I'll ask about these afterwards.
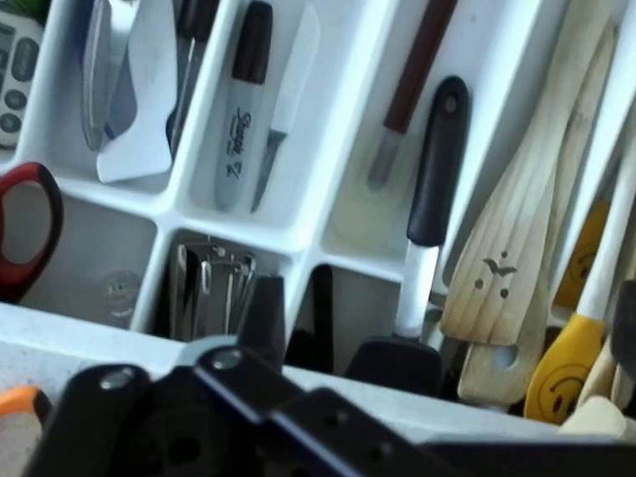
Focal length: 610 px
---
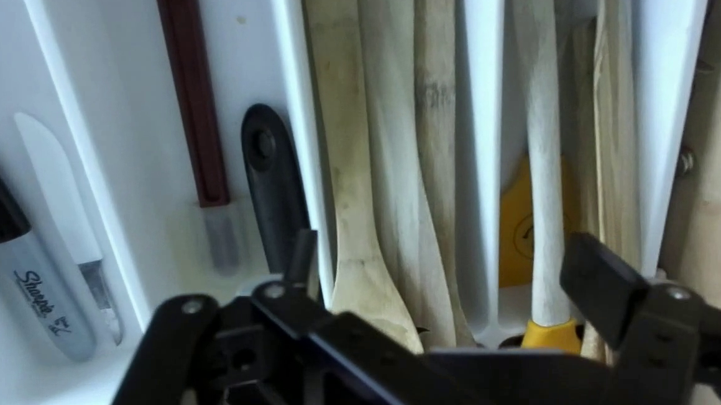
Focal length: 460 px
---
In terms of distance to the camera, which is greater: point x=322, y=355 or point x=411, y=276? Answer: I think point x=411, y=276.
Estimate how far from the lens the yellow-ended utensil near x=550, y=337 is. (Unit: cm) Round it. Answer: Around 26 centimetres.
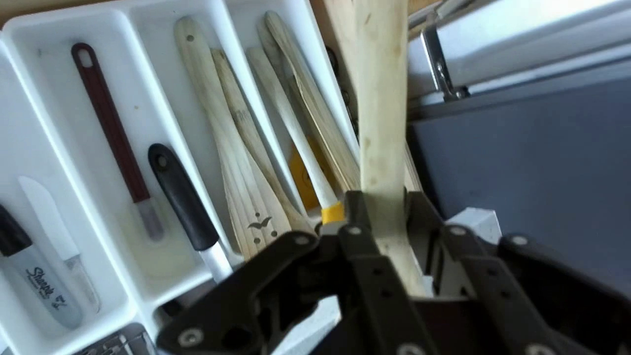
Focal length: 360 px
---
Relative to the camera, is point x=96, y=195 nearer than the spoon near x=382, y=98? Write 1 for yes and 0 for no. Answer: 0
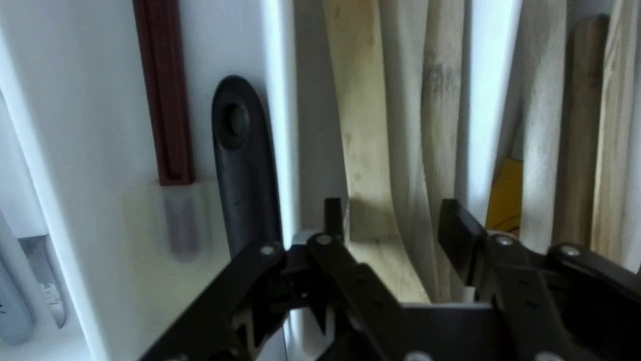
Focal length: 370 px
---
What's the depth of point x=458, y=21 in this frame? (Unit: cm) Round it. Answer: It's roughly 16 centimetres from the lens.
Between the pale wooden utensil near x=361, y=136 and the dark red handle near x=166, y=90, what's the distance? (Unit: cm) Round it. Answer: That's roughly 9 centimetres.
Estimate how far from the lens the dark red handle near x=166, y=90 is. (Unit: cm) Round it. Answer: Roughly 17 centimetres from the viewpoint.
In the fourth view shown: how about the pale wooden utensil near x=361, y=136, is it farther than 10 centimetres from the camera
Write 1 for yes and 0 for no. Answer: 1
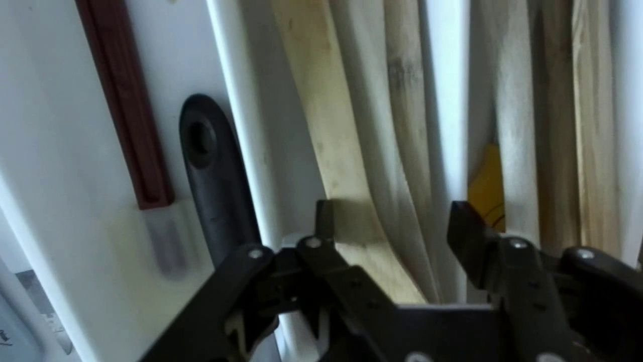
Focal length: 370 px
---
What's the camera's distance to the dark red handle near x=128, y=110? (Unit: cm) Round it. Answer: 17 centimetres or so.
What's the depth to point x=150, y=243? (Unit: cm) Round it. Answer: The depth is 19 centimetres.
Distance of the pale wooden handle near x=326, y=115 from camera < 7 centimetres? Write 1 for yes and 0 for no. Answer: 0
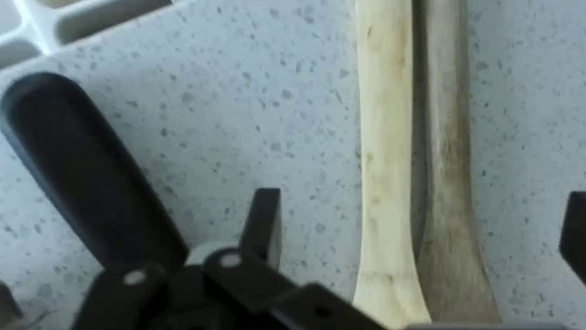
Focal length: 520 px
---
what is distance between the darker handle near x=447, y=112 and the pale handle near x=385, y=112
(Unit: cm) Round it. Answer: Somewhere around 3 centimetres.
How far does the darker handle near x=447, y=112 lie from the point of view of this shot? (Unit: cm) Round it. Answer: Maybe 22 centimetres.
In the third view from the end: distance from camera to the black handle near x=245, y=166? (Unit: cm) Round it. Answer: Close to 17 centimetres.
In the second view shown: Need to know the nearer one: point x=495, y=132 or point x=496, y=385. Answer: Point x=496, y=385.
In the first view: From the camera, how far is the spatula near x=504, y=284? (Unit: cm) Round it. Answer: It's roughly 44 centimetres from the lens.
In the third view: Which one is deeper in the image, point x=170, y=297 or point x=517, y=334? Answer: I think point x=170, y=297.
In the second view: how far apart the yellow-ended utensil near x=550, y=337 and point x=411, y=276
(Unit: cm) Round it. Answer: ~9 centimetres
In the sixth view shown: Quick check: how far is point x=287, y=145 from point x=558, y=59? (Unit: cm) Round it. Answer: roughly 14 centimetres
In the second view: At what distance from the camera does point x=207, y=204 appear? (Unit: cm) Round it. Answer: I'd estimate 25 centimetres.
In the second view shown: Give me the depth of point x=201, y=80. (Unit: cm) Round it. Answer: The camera is 22 centimetres from point x=201, y=80.
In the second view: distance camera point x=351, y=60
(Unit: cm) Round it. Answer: 21 centimetres, roughly.
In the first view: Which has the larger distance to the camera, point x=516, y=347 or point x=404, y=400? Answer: Point x=516, y=347 is further away.
